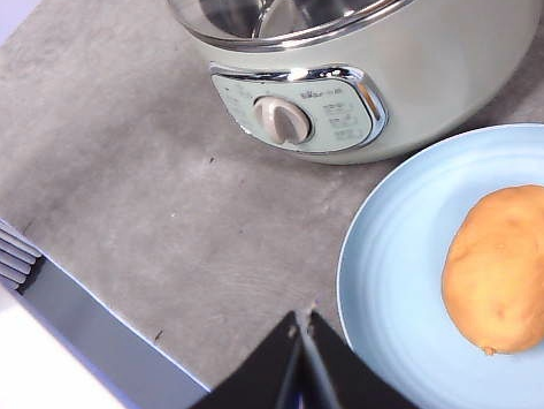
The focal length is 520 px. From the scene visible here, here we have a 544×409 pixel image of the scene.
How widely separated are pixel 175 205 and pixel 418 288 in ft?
0.753

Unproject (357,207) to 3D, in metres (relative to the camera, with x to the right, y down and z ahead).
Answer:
(0.063, 0.003, 0.379)

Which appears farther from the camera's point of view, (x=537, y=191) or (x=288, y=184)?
(x=288, y=184)

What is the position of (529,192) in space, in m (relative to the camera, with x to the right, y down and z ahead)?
(0.139, -0.006, 0.273)

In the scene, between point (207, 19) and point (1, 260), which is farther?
point (1, 260)

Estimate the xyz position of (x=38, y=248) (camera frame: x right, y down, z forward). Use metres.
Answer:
(-0.221, 0.042, 0.508)

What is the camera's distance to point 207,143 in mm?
483

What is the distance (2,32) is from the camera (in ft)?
4.320

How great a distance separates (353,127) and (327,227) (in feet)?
0.280

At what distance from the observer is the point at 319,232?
0.382 meters

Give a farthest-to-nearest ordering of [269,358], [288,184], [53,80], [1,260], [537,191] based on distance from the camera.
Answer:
[1,260] → [53,80] → [288,184] → [537,191] → [269,358]

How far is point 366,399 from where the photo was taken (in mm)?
86

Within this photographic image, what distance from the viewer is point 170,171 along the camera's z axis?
48.5 centimetres

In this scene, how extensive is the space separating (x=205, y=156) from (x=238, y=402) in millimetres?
401

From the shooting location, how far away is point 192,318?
0.391 meters

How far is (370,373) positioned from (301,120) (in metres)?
0.250

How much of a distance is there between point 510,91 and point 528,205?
0.141 m

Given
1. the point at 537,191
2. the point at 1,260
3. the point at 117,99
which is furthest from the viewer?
the point at 1,260

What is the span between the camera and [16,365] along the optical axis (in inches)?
17.28

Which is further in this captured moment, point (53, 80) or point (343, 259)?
point (53, 80)

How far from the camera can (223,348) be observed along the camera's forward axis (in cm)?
36.7

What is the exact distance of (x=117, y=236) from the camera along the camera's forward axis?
1.544 feet

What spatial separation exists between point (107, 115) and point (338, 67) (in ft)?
1.131
